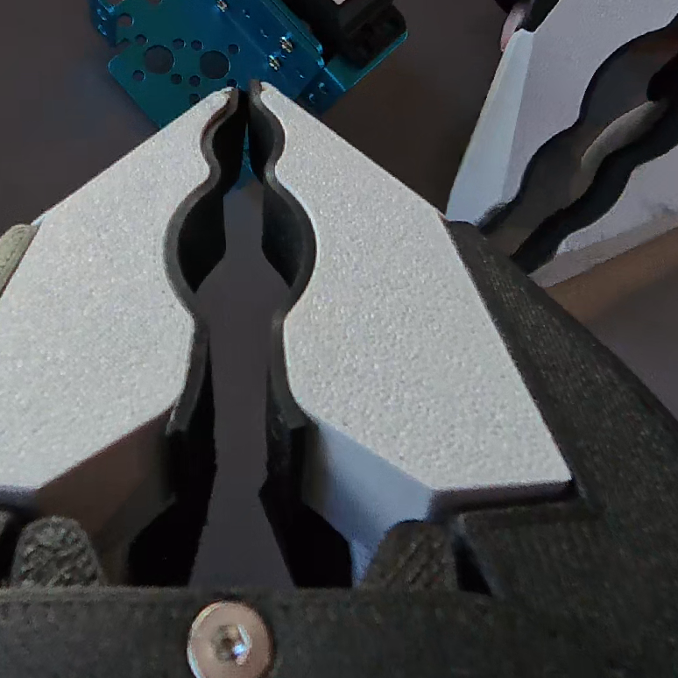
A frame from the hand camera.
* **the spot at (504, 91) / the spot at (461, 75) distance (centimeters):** 5.2
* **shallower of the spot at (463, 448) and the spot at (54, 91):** spot at (463, 448)
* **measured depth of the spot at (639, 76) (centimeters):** 26.7
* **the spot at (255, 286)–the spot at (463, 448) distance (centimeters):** 11.0
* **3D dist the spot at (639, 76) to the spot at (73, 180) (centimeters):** 21.7
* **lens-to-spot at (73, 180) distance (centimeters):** 16.1
